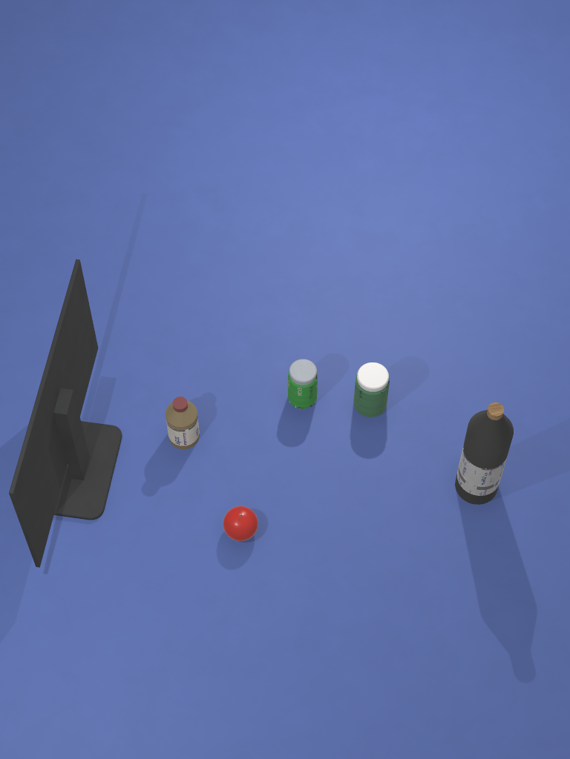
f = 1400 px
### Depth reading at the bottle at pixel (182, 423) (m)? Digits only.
2.84

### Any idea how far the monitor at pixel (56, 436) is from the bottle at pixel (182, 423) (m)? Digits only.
0.27

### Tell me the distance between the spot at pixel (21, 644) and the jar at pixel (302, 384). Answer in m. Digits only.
0.76

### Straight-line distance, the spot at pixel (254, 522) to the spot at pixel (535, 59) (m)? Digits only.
1.47

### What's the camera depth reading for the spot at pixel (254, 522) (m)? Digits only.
2.78

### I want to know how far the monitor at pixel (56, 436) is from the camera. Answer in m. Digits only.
2.71

